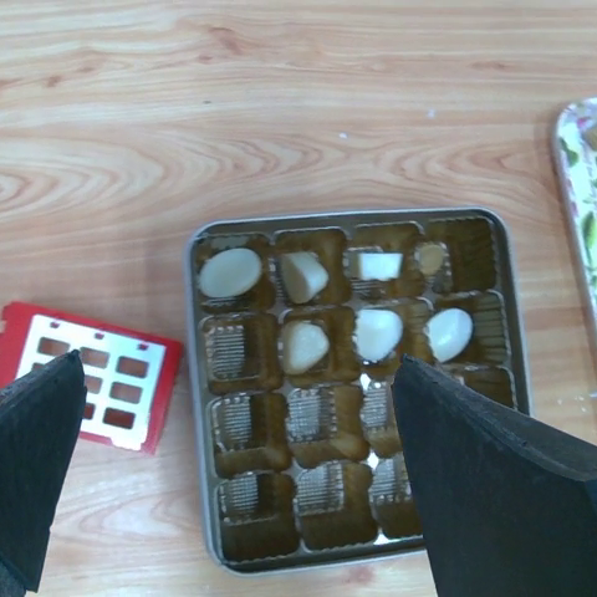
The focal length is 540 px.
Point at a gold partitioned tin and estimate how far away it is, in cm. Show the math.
Pixel: (305, 479)
Opposite edges: (345, 213), (375, 557)
Span in pixels = √((375 − 345)² + (557 − 213)²) = 345 px
Real span ≈ 18.4 cm
Depth = focal length × real span ÷ span in pixels = 540 × 18.4 ÷ 345 = 28.8 cm
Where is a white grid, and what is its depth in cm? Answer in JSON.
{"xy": [49, 328], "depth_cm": 29.1}
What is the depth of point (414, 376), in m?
0.133
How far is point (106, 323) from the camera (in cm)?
29.8
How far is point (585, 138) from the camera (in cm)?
36.6
